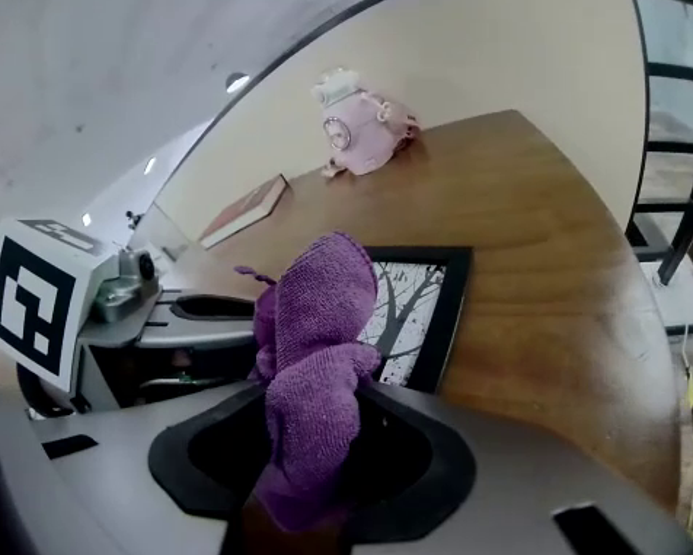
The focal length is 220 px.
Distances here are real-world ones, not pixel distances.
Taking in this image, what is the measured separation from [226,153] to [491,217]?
70.1 centimetres

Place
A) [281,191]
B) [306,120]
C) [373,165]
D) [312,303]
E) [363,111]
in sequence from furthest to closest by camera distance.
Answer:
[281,191] → [306,120] → [373,165] → [363,111] → [312,303]

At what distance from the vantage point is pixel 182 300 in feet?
0.422

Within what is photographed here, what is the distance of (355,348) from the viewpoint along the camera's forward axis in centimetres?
9.6

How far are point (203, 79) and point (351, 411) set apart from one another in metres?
6.053

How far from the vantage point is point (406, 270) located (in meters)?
0.161

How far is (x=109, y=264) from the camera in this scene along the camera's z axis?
0.294ft

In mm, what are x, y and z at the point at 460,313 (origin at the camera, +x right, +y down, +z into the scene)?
(65, 21, 120)

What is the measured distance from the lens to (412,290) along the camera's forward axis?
0.147 m

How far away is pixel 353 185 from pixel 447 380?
310mm

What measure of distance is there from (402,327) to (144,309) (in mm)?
157

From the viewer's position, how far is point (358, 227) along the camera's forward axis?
9.75 inches

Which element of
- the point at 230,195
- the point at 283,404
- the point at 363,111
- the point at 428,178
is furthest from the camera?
the point at 230,195

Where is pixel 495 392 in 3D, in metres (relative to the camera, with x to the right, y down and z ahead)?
(0.076, 0.057, 0.095)

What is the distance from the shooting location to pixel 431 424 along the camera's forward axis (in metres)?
0.065

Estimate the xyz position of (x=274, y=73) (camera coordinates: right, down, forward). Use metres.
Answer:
(-0.140, -0.443, 0.351)

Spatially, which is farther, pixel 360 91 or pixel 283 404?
pixel 360 91

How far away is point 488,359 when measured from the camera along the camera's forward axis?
0.108 m

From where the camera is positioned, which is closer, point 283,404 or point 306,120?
point 283,404

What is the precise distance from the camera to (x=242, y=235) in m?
0.441

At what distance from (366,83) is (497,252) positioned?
0.312 metres

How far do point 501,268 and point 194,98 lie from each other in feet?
19.836

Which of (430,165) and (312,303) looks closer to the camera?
(312,303)
